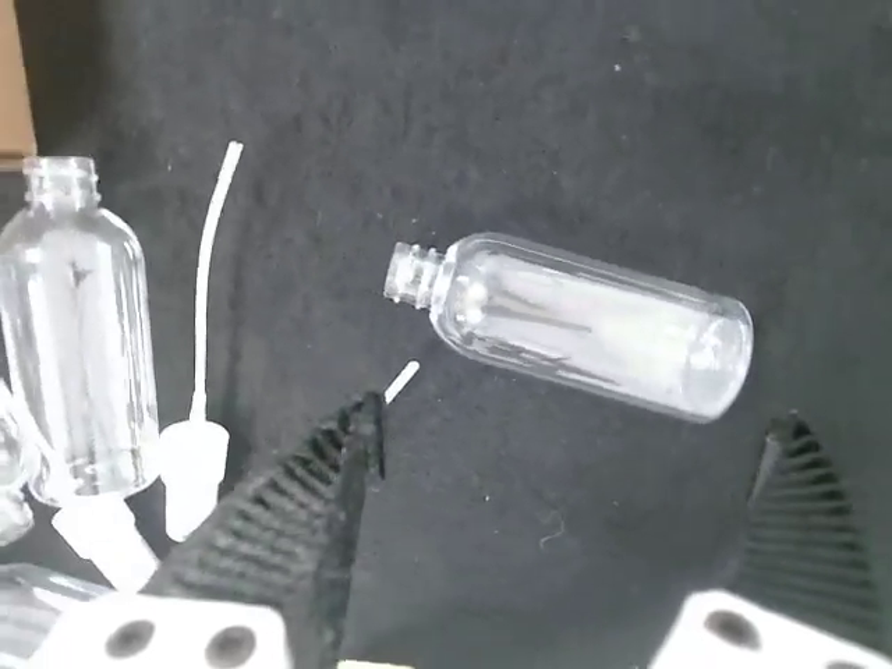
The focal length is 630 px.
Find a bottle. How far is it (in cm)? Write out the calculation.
Position in the image: (552, 314)
Edges: (390, 269), (747, 369)
Apparent span = sqrt((747 - 390)^2 + (369 - 269)^2) = 371 px
Physical span ≈ 11.3 cm
Depth = focal length * physical span / apparent span = 630 * 11.3 / 371 = 19.2 cm
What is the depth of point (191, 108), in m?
0.205
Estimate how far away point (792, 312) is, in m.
0.220
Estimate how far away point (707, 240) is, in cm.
21.4
